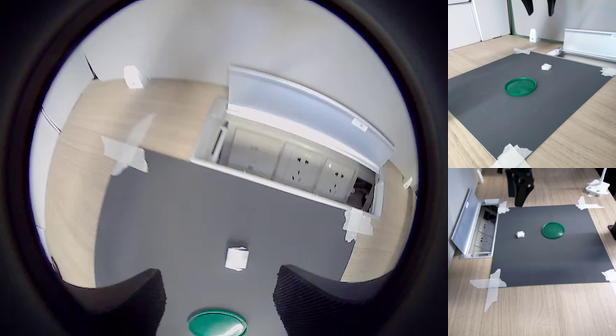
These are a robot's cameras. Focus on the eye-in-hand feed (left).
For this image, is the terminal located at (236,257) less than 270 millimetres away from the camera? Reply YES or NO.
YES
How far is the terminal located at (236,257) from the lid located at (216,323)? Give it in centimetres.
About 12.0 centimetres
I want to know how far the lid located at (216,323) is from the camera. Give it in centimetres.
About 18.5 centimetres
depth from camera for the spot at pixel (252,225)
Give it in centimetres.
About 23.0 centimetres
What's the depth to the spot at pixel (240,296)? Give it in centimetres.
About 20.2 centimetres
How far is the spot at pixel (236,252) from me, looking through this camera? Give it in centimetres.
About 21.3 centimetres
